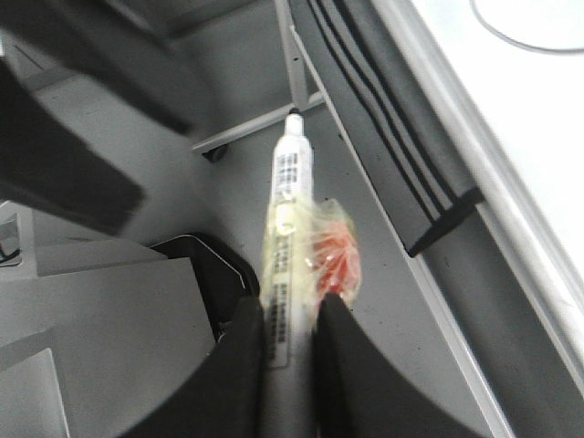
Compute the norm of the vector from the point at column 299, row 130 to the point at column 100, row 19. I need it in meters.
About 0.080 meters
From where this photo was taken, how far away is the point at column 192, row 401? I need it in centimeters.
About 7.0 centimeters
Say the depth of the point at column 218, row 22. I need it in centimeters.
About 125.9 centimeters
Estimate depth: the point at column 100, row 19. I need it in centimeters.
About 11.6 centimeters
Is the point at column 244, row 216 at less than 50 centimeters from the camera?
No
